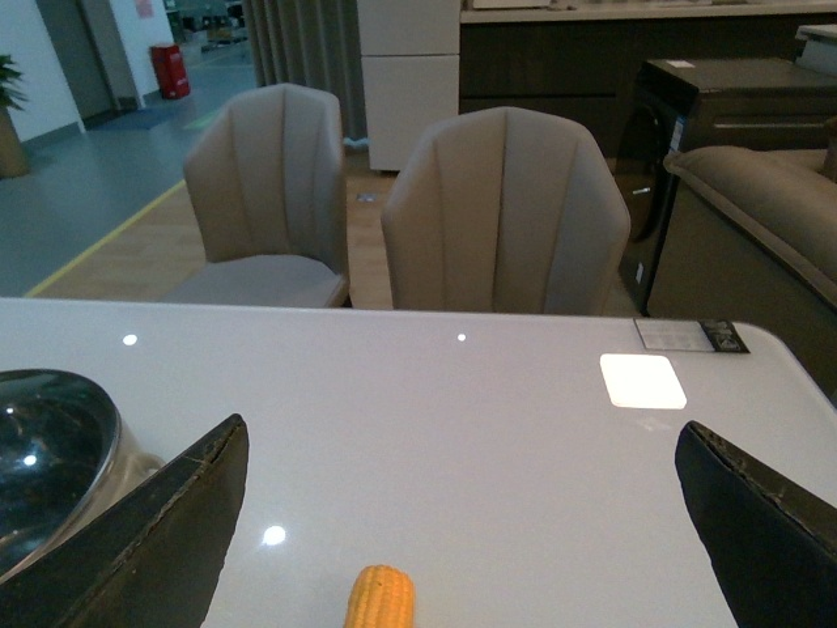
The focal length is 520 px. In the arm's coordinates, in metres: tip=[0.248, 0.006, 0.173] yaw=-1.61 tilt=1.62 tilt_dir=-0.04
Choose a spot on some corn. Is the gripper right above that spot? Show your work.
Corn: pixel (382, 601)
Going straight down, the gripper lands: below the picture
Gap right in the picture ≈ -0.043 m
Gap up in the picture ≈ 0.152 m
Picture right, in the arm's axes = (cos(yaw), sin(yaw)) = (cos(-1.61), sin(-1.61)) = (-0.039, -0.999)
Picture up, in the arm's axes = (-sin(yaw), cos(yaw)) = (0.999, -0.039)
Move = gap right × picture right + gap up × picture up = -0.043 × (-0.039, -0.999) + 0.152 × (0.999, -0.039) = (0.154, 0.037) m
Target = tip + move = (0.248, 0.006) + (0.154, 0.037) = (0.402, 0.043) m
Length of the move = √(0.154² + 0.037²) = 0.158 m
Lined up (within 0.02 m)? 0.158 ≥ 0.02, so no
